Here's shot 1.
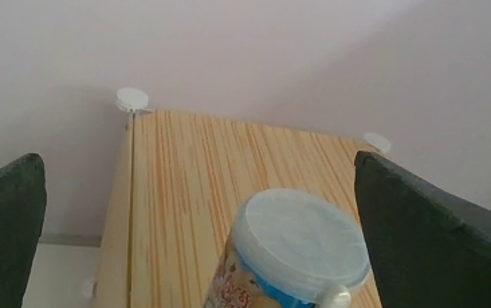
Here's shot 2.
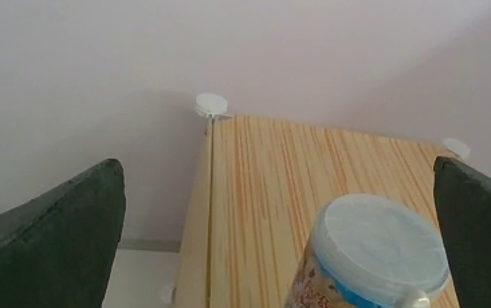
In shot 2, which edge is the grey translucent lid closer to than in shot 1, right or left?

right

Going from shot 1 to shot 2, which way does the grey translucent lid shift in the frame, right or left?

right

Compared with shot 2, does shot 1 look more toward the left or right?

right

